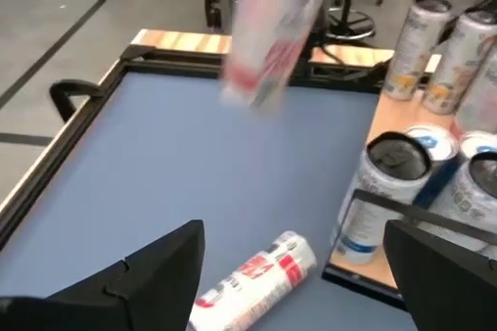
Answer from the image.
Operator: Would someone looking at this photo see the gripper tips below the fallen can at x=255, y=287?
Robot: No.
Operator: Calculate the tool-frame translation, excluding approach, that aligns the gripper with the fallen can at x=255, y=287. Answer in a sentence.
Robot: The sideways and vertical offset from the gripper's axis to the fallen can at x=255, y=287 is 2.2 cm to the left and 16.9 cm down.
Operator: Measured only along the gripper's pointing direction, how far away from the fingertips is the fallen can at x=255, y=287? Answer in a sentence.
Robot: The remaining forward travel before the fingers are even with the fallen can at x=255, y=287 is 18.2 cm.
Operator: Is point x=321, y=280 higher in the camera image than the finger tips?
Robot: No.
